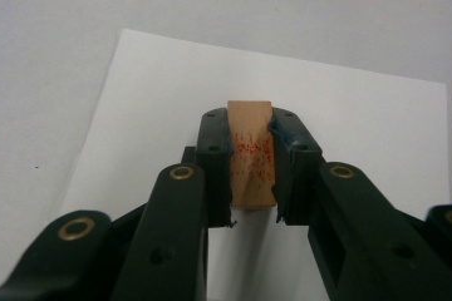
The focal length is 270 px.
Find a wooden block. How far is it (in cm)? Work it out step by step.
Location: (249, 113)
Edges: (249, 101), (253, 208)
Size in the image = sqrt((253 - 249)^2 + (208 - 101)^2) = 107 px
Actual size ≈ 3.9 cm
Depth = focal length * actual size / size in the image = 270 * 3.9 / 107 = 9.8 cm
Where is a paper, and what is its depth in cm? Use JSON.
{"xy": [373, 114], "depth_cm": 11.7}
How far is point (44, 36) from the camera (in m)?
0.125
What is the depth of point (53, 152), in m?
0.111
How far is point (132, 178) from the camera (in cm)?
10.9
